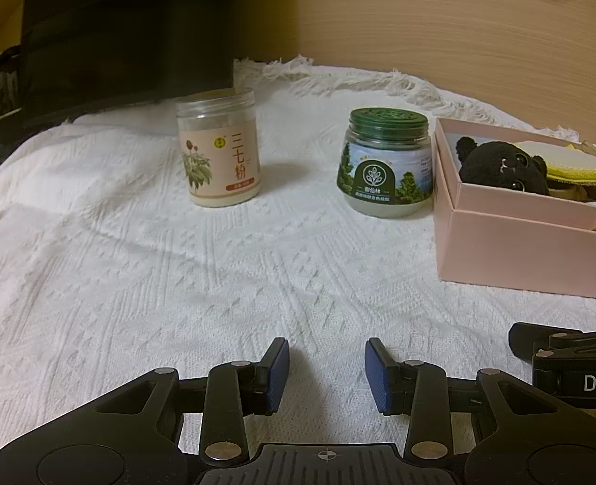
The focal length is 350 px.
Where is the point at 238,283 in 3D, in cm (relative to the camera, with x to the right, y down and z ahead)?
(-4.0, 2.8, 23.4)

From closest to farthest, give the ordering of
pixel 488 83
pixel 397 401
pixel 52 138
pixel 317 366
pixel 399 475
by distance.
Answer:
pixel 399 475, pixel 397 401, pixel 317 366, pixel 488 83, pixel 52 138

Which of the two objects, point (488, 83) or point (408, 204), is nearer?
point (408, 204)

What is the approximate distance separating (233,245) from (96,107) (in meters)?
0.552

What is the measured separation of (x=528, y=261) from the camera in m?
0.188

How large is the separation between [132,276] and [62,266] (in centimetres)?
8.9

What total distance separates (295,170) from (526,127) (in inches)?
11.76

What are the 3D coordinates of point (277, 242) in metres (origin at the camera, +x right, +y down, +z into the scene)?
(-0.016, 0.000, 0.272)

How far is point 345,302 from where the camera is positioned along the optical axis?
0.212m

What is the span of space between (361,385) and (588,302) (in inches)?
6.82

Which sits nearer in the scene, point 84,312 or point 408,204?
point 84,312

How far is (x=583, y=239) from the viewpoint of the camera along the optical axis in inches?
6.45

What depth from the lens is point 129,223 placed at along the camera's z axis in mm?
309

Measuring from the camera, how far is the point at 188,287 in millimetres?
234

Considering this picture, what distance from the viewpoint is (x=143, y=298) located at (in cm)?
22.7

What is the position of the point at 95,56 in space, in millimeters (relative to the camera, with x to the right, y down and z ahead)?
(-402, -368, 528)

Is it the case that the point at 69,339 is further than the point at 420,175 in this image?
No

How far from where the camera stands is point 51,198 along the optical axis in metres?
0.386

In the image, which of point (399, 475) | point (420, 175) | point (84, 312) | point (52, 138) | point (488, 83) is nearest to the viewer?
point (399, 475)

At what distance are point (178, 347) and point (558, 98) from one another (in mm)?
499

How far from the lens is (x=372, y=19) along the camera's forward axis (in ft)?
1.382

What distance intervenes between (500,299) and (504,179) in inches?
3.11

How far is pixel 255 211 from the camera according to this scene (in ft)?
1.018
